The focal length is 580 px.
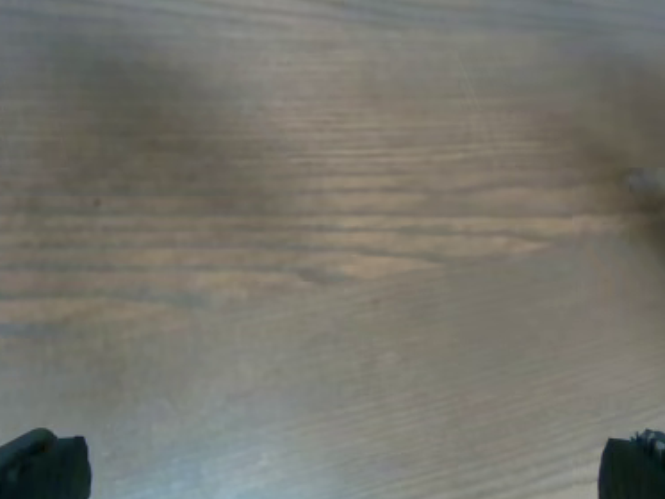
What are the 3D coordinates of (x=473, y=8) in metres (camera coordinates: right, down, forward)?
(0.119, -0.204, 0.487)

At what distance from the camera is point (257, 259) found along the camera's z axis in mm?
365

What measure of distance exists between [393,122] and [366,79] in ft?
0.123

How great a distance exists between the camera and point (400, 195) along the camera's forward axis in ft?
1.355

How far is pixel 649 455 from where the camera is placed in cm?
8.6

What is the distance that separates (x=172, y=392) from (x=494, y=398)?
214 mm

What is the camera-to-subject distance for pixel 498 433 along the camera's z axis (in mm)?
389

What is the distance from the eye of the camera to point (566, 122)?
1.603 ft

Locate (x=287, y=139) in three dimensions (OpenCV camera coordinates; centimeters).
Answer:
(-3.0, -7.4, 39.5)

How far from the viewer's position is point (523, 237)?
17.33 inches

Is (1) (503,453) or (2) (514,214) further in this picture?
(2) (514,214)

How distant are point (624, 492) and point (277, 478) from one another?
27.1 cm

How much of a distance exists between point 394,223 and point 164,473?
0.704ft

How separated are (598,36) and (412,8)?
0.640ft

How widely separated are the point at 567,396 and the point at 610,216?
0.526 ft

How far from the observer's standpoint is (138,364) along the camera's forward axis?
326mm

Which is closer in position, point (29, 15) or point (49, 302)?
point (49, 302)

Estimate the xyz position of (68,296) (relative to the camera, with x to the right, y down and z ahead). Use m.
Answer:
(-0.146, 0.026, 0.324)

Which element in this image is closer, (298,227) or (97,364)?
(97,364)

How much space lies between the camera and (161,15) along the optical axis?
389 millimetres

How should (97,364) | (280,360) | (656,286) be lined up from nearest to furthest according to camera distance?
1. (97,364)
2. (280,360)
3. (656,286)

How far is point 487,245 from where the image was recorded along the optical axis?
1.402 feet

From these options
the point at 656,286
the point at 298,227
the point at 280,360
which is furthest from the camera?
the point at 656,286
